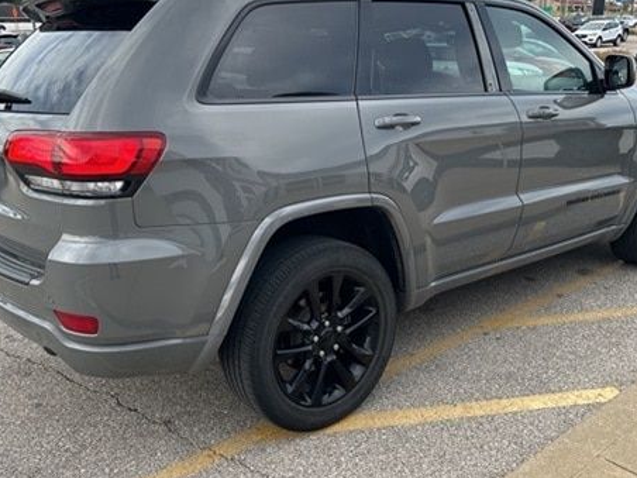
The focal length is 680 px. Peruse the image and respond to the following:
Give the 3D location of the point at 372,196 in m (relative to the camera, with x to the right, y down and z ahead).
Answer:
(0.23, -0.18, 2.84)

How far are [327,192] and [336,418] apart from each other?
998 mm

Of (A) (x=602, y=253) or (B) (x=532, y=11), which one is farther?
(A) (x=602, y=253)

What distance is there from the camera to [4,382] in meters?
3.35

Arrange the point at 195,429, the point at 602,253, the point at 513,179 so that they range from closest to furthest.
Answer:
the point at 195,429, the point at 513,179, the point at 602,253

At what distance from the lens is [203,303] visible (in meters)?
2.47

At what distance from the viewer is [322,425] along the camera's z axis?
292 cm

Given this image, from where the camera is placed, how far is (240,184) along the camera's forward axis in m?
2.45

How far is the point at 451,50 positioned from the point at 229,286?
1.70 meters

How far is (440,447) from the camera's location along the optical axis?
9.15 feet

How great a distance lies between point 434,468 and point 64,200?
170cm

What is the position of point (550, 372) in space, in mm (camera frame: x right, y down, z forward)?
(1148, 663, 3387)

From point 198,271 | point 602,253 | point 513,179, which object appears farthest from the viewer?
point 602,253

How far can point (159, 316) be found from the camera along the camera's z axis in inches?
94.9

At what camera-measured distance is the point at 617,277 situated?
467 cm

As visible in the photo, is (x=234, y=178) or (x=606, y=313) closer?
(x=234, y=178)

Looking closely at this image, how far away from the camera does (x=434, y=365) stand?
3500mm

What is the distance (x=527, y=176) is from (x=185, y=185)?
6.60 ft

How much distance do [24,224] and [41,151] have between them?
1.11 ft

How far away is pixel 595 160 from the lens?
4.03 metres

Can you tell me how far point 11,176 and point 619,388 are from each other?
2.80 m

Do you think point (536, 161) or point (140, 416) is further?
point (536, 161)

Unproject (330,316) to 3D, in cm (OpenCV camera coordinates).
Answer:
(5, 33, 289)
